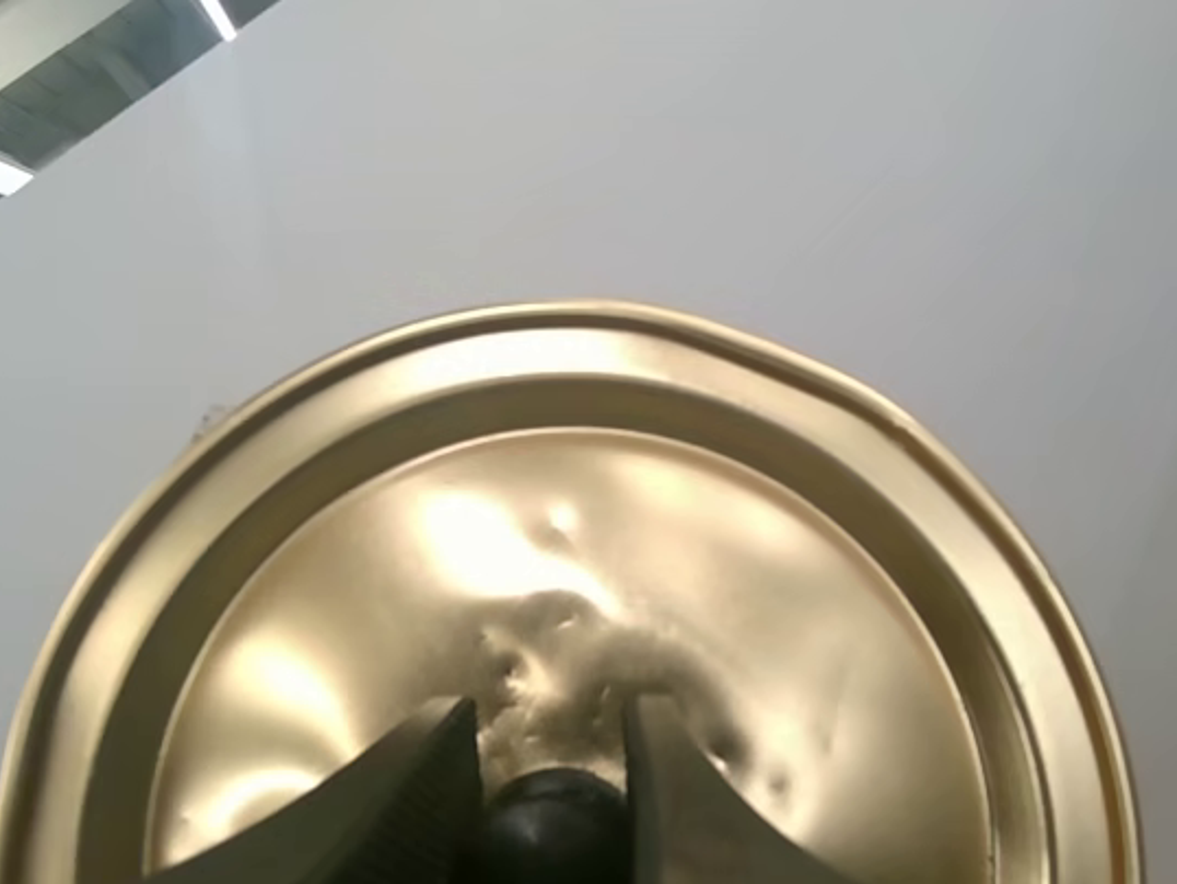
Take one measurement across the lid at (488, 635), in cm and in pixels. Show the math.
Real size ≈ 16.0 cm
Edges: (74, 590), (1107, 704)
Size in the image = sqrt((1107 - 74)^2 + (704 - 590)^2) = 1039 px
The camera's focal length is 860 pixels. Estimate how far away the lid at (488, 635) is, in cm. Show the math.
Depth = focal length * real size / size in the image = 860 * 16.0 / 1039 = 13.2 cm
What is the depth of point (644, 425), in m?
0.142
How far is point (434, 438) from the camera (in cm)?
14.0
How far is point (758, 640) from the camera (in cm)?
13.8
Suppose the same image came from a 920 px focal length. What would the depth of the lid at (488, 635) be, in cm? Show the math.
Depth = focal length * real size / size in the image = 920 * 16.0 / 1039 = 14.2 cm
